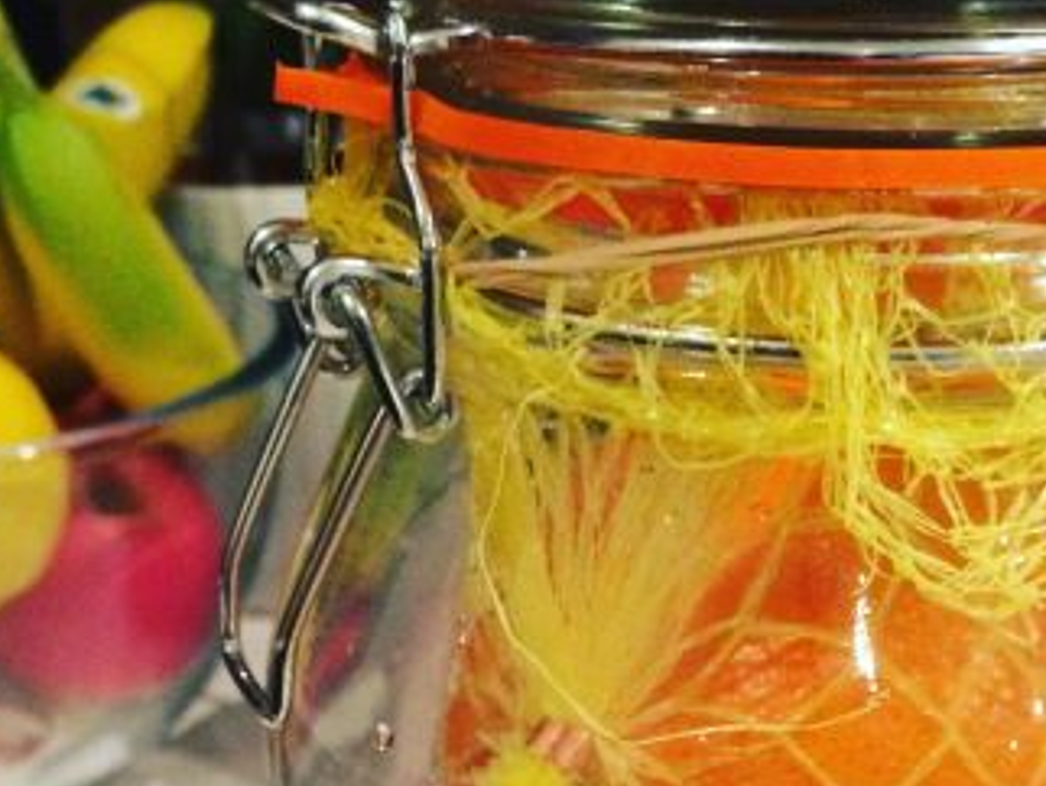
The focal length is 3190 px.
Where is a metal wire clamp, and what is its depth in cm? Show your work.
Pixel: (342, 345)
Edges: (271, 722), (401, 8)
Span in the image = sqrt((401 - 271)^2 + (722 - 8)^2) = 726 px
Actual span: about 8.0 cm
Distance = focal length * actual span / span in the image = 3190 * 8.0 / 726 = 35.2 cm
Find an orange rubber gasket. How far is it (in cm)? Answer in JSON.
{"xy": [800, 160], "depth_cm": 31.3}
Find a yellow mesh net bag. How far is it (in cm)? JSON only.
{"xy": [849, 602], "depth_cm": 34.5}
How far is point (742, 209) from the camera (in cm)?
32.6
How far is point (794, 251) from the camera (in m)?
0.321
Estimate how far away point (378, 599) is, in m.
0.404
